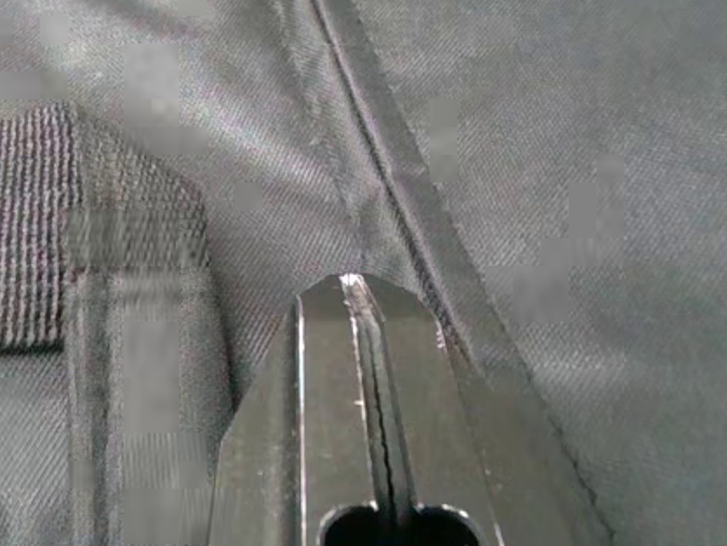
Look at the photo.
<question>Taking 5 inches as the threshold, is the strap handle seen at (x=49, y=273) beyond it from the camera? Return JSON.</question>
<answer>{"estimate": false}</answer>
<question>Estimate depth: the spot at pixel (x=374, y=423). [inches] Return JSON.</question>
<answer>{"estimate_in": 2.6}</answer>
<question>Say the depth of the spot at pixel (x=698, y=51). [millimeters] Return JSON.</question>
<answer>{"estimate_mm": 119}</answer>
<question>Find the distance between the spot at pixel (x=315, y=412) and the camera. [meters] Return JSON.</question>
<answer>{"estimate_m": 0.066}</answer>
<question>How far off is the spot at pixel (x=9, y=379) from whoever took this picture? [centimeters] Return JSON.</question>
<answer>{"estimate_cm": 9.0}</answer>
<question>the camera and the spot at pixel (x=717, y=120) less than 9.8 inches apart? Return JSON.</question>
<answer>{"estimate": true}</answer>
